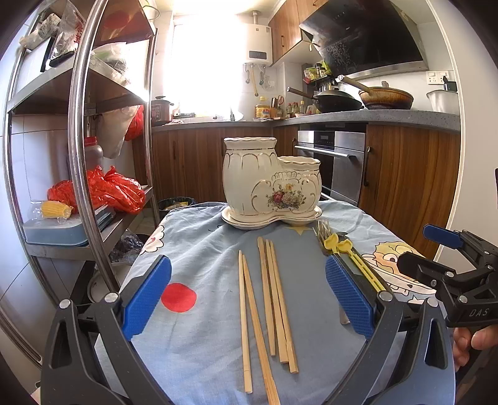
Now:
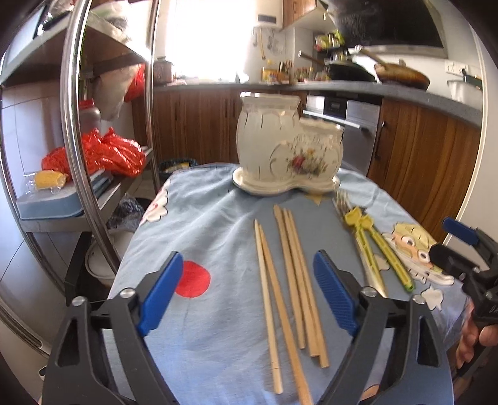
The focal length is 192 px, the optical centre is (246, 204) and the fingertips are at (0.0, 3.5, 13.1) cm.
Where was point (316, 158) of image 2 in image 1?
[294, 192]
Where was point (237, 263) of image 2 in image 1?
[221, 286]
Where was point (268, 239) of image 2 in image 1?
[249, 266]
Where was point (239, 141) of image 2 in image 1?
[224, 181]
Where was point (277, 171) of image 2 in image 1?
[259, 206]
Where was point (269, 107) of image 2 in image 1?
[248, 149]
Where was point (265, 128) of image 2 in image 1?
[246, 168]
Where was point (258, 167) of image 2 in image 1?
[241, 204]
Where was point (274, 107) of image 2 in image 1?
[252, 148]
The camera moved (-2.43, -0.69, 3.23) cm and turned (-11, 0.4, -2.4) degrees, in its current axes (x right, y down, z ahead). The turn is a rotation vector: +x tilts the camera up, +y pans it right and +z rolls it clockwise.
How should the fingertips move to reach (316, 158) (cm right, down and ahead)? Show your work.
Match in image 1: (294, 192)
Lens distortion: too large to triangulate
Estimated depth ≈ 26.0 cm
Right of the camera ≈ 10.0 cm
Down from the camera ≈ -6.7 cm
From the fingertips = (right, down, depth) − fingertips = (10.0, -6.7, 26.0) − (0.0, 3.5, 13.1) = (10.0, -10.2, 12.9) cm
Between the fingers? no
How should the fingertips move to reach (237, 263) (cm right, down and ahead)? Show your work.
Match in image 1: (221, 286)
Lens distortion: too large to triangulate
Estimated depth ≈ 17.7 cm
Right of the camera ≈ -0.8 cm
Down from the camera ≈ 5.6 cm
From the fingertips = (right, down, depth) − fingertips = (-0.8, 5.6, 17.7) − (0.0, 3.5, 13.1) = (-0.8, 2.1, 4.6) cm
Between the fingers? no
